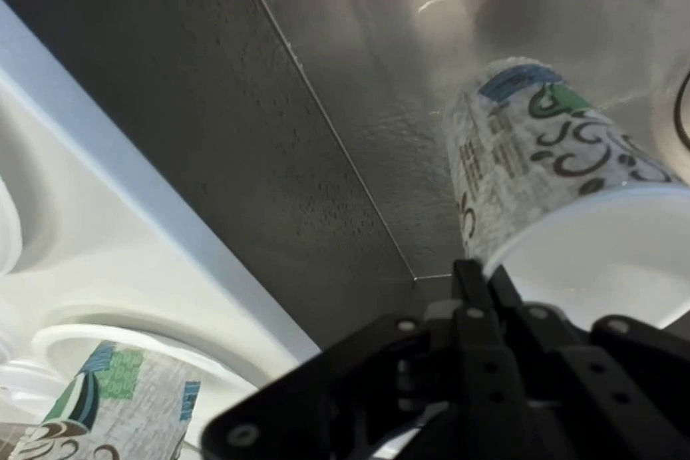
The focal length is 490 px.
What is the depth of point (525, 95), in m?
0.189
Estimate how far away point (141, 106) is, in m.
0.199
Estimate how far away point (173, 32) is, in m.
0.223
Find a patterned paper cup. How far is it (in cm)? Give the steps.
Pixel: (609, 240)
Opposite edges: (445, 115), (689, 308)
Apparent size = sqrt((689 - 445)^2 + (308 - 115)^2) = 311 px
Real size: about 12.9 cm
Depth = focal length * real size / apparent size = 490 * 12.9 / 311 = 20.3 cm
